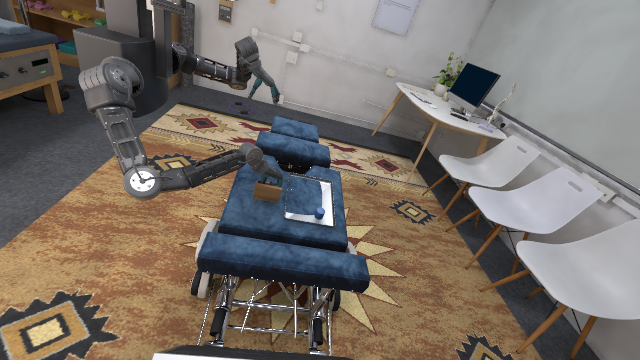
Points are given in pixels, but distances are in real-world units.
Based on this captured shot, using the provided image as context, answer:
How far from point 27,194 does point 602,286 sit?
3.172 meters

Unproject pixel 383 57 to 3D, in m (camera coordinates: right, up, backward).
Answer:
(0.800, 1.543, -3.384)

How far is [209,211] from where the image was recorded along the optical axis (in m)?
1.722

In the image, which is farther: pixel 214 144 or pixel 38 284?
pixel 214 144

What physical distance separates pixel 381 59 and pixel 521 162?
2.034 m

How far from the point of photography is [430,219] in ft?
7.751

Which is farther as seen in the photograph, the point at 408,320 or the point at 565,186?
the point at 565,186

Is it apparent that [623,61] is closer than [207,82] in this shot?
Yes

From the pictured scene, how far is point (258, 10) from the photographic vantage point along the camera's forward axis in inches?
119.86

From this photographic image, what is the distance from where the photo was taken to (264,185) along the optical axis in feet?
3.524

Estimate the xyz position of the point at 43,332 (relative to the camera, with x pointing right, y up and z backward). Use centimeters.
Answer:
(-102.9, -56.7, -99.9)

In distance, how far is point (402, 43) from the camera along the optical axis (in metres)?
3.304

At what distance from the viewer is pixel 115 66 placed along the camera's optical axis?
812mm

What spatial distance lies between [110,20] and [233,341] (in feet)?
4.239

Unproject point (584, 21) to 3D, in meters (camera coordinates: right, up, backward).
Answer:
(2.024, 1.213, -2.055)

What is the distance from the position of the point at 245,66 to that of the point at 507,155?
2.254 meters

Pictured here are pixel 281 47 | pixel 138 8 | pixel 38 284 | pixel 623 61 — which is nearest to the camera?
pixel 138 8

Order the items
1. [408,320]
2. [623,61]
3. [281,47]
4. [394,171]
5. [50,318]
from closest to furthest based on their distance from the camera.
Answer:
[50,318]
[408,320]
[623,61]
[394,171]
[281,47]

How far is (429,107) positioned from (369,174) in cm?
86.2

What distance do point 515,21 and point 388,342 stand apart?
3.221 m

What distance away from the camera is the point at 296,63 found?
3.375 meters

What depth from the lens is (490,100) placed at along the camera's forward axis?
9.270ft

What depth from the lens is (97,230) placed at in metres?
1.398
